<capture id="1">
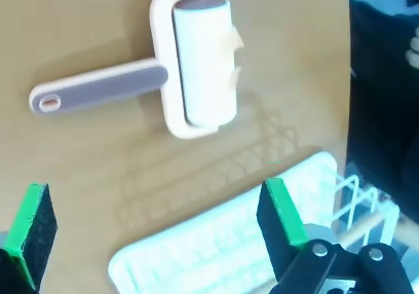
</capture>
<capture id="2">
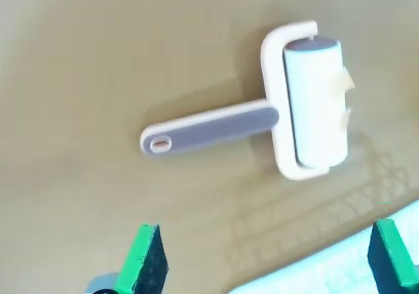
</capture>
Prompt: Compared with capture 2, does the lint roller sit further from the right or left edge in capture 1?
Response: right

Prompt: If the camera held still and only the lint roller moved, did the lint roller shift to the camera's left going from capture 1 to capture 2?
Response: no

